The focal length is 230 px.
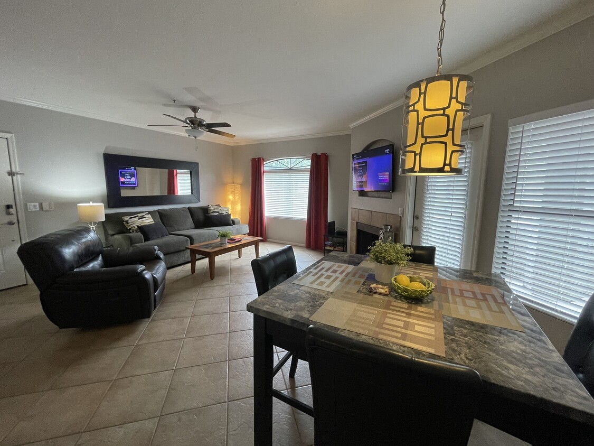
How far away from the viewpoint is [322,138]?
515 centimetres

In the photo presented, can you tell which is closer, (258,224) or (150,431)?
(150,431)

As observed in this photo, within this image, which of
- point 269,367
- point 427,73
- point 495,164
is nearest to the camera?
point 269,367

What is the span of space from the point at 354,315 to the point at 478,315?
1.91 feet

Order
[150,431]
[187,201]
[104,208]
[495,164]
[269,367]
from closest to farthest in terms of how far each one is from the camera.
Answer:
1. [269,367]
2. [150,431]
3. [495,164]
4. [104,208]
5. [187,201]

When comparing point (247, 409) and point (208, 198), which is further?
point (208, 198)

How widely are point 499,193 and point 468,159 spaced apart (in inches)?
18.0

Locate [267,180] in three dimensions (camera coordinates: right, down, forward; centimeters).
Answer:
(-76, -109, 605)

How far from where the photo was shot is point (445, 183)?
2.54 meters

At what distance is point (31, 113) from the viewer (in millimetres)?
3238

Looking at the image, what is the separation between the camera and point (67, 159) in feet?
11.8

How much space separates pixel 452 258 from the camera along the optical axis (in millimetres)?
2506

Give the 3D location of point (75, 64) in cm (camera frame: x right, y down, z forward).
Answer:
(-212, -152, 224)

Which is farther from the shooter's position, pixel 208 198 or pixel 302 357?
pixel 208 198

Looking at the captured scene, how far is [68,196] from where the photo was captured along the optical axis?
3643 mm

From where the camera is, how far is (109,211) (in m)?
4.16

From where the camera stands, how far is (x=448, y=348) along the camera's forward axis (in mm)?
846

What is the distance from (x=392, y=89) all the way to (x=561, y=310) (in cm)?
261

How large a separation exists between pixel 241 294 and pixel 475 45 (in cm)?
350

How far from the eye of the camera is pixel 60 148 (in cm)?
352

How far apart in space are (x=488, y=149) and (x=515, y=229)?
0.73m

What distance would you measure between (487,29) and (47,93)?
4691mm

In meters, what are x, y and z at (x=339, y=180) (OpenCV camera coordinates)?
(0.92, -0.92, 5.07)
